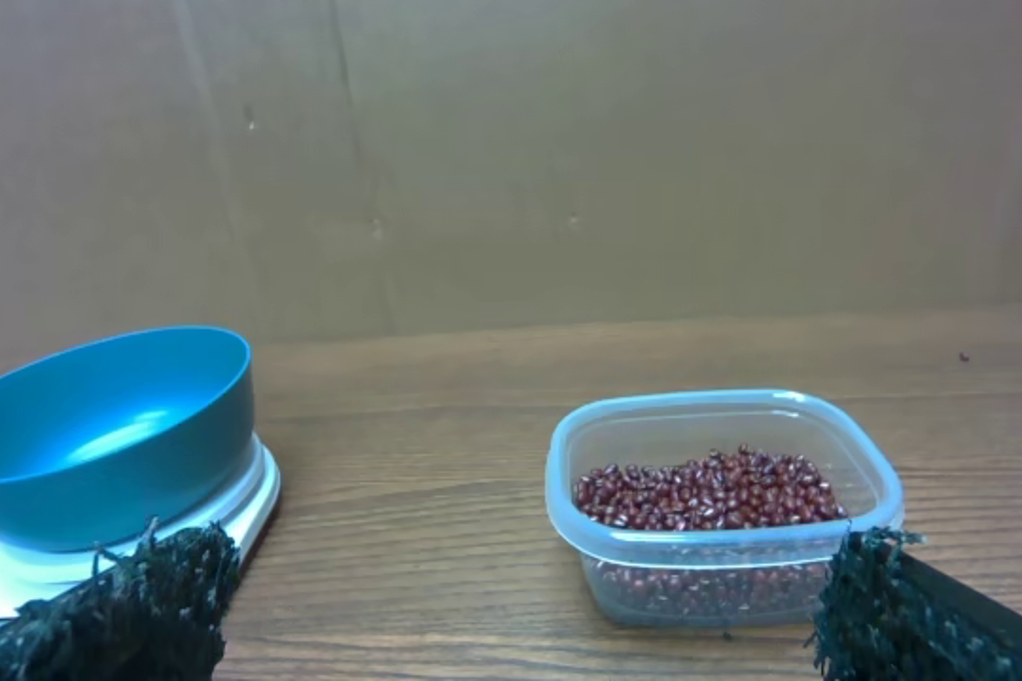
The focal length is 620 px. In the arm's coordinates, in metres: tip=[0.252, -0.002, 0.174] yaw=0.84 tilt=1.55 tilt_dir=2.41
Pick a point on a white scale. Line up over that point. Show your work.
White scale: at (14, 576)
Spot straight below the gripper: below the image
Offset right in the image: about -0.289 m
Offset up in the image: about 0.164 m
Image right, in the arm's axes = (cos(yaw), sin(yaw)) = (cos(0.84), sin(0.84)) = (0.667, 0.745)
Image up, in the arm's axes = (-sin(yaw), cos(yaw)) = (-0.745, 0.667)
Move = offset right * image right + offset up * image up = -0.289 * (0.667, 0.745) + 0.164 * (-0.745, 0.667) = (-0.315, -0.106) m
Goal = tip + move = (0.252, -0.002) + (-0.315, -0.106) = (-0.063, -0.108) m
Distance to move = sqrt((-0.315)^2 + (-0.106)^2) = 0.332 m
Lined up already (within 0.02 m)? 0.332 >= 0.02, so no
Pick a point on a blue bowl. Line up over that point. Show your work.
Blue bowl: at (63, 445)
Spot straight below the gripper: below the image
Offset right in the image: about -0.317 m
Offset up in the image: about 0.252 m
Image right, in the arm's axes = (cos(yaw), sin(yaw)) = (cos(0.84), sin(0.84)) = (0.667, 0.745)
Image up, in the arm's axes = (-sin(yaw), cos(yaw)) = (-0.745, 0.667)
Move = offset right * image right + offset up * image up = -0.317 * (0.667, 0.745) + 0.252 * (-0.745, 0.667) = (-0.399, -0.068) m
Goal = tip + move = (0.252, -0.002) + (-0.399, -0.068) = (-0.147, -0.070) m
Distance to move = sqrt((-0.399)^2 + (-0.068)^2) = 0.405 m
Lined up already (within 0.02 m)? 0.405 >= 0.02, so no
